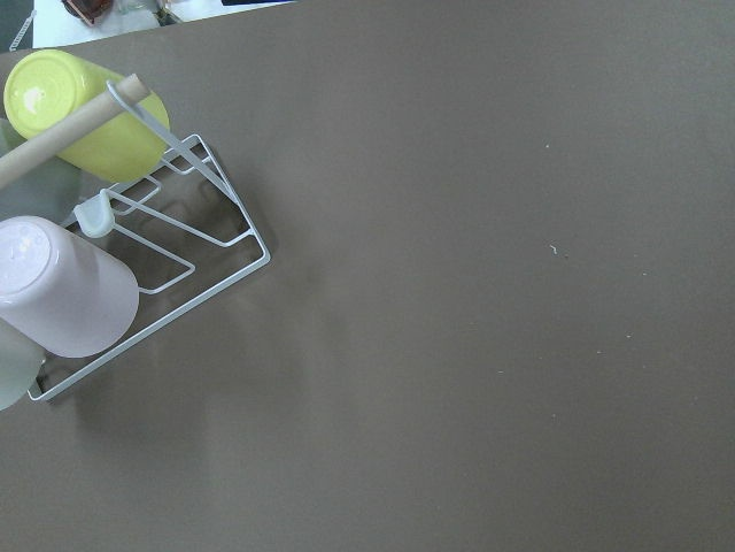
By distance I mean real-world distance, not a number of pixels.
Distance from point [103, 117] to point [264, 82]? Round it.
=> About 0.21 meters apart.
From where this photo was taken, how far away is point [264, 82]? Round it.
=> 0.48 meters, roughly.
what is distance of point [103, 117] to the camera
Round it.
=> The depth is 0.29 meters.
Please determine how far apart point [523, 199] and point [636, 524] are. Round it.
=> That's roughly 0.25 meters.
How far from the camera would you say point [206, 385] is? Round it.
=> The camera is 0.43 meters from point [206, 385].
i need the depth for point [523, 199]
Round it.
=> 0.43 meters, roughly.
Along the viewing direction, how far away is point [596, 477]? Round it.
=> About 0.39 meters from the camera.
